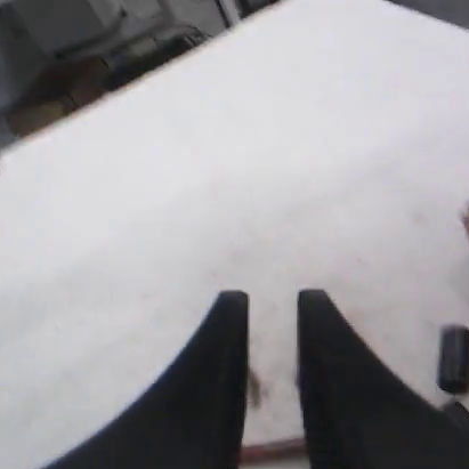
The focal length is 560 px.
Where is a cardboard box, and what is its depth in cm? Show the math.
Pixel: (65, 87)
Edges: (7, 120), (106, 66)
Size in the image = √((106 - 7)² + (120 - 66)²) = 113 px
Real size ≈ 42.3 cm
Distance from the camera = focal length · real size / size in the image = 560 · 42.3 / 113 = 209.6 cm
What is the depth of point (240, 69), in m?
0.668
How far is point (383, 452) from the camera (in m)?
0.063
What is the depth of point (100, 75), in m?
2.202
